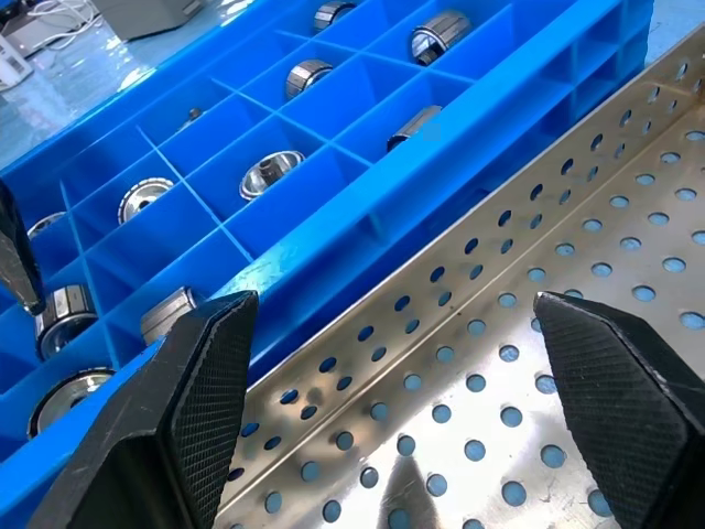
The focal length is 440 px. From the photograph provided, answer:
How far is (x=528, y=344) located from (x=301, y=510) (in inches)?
3.55

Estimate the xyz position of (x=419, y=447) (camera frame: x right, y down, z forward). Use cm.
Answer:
(2.3, 5.7, 13.5)

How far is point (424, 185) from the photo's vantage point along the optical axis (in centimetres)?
13.2

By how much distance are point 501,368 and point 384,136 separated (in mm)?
102

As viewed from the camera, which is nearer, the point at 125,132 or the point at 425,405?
the point at 425,405

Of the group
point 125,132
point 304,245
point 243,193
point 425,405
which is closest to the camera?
point 304,245

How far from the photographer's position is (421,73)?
0.182 m

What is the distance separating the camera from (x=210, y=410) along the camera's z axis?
0.070m

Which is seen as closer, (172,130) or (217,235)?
(217,235)

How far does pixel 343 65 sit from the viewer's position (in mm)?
212

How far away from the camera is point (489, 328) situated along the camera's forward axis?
15.0 centimetres

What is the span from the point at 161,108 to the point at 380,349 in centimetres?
22.0

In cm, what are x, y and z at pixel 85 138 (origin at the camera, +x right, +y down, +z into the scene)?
(-15.8, -7.7, 26.1)

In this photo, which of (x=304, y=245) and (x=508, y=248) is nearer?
(x=304, y=245)

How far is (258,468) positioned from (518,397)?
8.7 centimetres

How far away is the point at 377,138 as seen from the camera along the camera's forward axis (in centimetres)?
18.0

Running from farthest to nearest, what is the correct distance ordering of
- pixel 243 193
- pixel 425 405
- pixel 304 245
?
pixel 243 193 > pixel 425 405 > pixel 304 245

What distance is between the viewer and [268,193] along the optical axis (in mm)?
167

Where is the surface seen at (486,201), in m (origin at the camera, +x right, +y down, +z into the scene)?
(0.043, -0.020, 0.134)

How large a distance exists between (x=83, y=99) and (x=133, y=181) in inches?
13.14

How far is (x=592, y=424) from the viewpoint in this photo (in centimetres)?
7.9

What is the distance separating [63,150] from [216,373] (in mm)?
252

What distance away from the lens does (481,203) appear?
134mm
